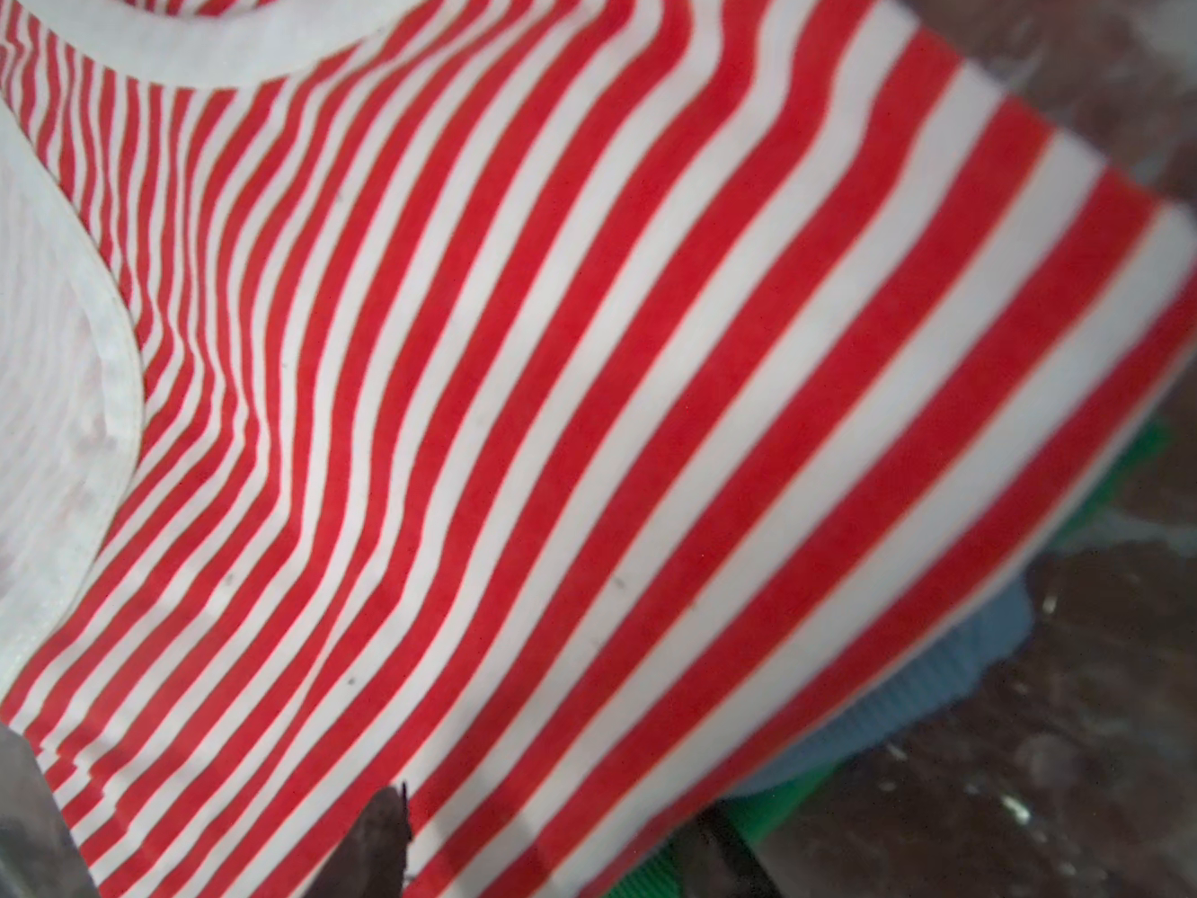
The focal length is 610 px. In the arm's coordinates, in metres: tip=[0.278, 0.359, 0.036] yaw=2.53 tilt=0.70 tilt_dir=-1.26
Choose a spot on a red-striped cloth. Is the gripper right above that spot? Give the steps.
Red-striped cloth: pixel (550, 335)
Spot straight below the gripper: (538, 813)
Gap right in the picture ≈ 0.008 m
Gap up in the picture ≈ 0.068 m
Picture right, in the arm's axes = (cos(yaw), sin(yaw)) = (cos(2.53), sin(2.53)) = (-0.819, 0.574)
Picture up, in the arm's axes = (-sin(yaw), cos(yaw)) = (-0.574, -0.819)
Move = gap right × picture right + gap up × picture up = 0.008 × (-0.819, 0.574) + 0.068 × (-0.574, -0.819) = (-0.046, -0.051) m
New position = tip + move = (0.278, 0.359) + (-0.046, -0.051) = (0.232, 0.308) m
Length of the move = √((-0.046)² + (-0.051)²) = 0.069 m
Lined up (within 0.02 m)? 0.069 ≥ 0.02, so no
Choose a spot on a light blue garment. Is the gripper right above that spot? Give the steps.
Light blue garment: pixel (940, 676)
Spot straight below the gripper: (538, 813)
Gap right in the picture ≈ 0.051 m
Gap up in the picture ≈ 0.032 m
Picture right, in the arm's axes = (cos(yaw), sin(yaw)) = (cos(2.53), sin(2.53)) = (-0.819, 0.574)
Picture up, in the arm's axes = (-sin(yaw), cos(yaw)) = (-0.574, -0.819)
Move = gap right × picture right + gap up × picture up = 0.051 × (-0.819, 0.574) + 0.032 × (-0.574, -0.819) = (-0.060, 0.003) m
New position = tip + move = (0.278, 0.359) + (-0.060, 0.003) = (0.218, 0.362) m
Length of the move = √((-0.060)² + 0.003²) = 0.060 m
Lined up (within 0.02 m)? 0.060 ≥ 0.02, so no
